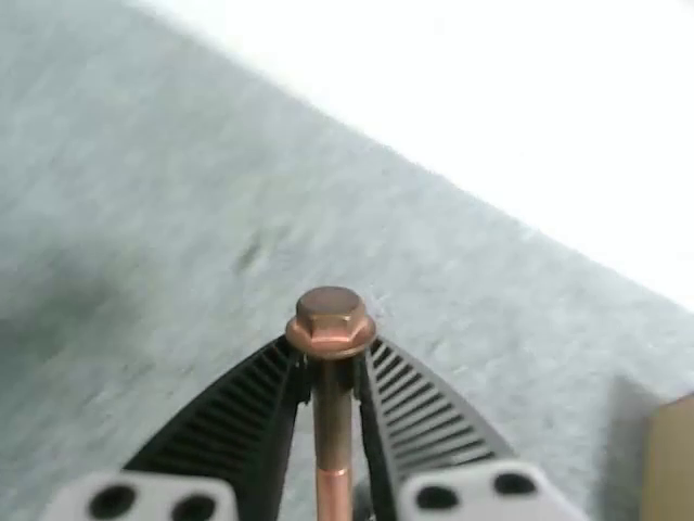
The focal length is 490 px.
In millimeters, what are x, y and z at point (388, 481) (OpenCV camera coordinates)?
(7, 35, 77)

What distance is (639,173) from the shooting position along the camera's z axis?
432 millimetres

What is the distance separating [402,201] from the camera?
42.4 centimetres

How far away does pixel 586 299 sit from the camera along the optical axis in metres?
0.432

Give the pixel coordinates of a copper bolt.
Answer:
(331,323)

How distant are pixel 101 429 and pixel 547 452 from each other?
269mm

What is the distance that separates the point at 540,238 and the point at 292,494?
1.077 ft

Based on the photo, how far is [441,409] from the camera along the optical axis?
9.1cm

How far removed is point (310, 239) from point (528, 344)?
0.607 ft

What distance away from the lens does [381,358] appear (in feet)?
0.348

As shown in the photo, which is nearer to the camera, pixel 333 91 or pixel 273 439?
pixel 273 439

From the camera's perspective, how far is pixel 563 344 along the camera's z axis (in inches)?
15.31

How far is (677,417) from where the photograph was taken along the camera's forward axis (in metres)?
0.367

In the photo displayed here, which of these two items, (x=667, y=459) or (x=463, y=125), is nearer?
(x=667, y=459)

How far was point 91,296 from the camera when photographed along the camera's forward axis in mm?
279

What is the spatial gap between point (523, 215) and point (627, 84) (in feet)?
0.454

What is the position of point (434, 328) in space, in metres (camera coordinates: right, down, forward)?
(0.063, 0.049, 0.353)

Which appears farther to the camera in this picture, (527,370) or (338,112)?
(338,112)
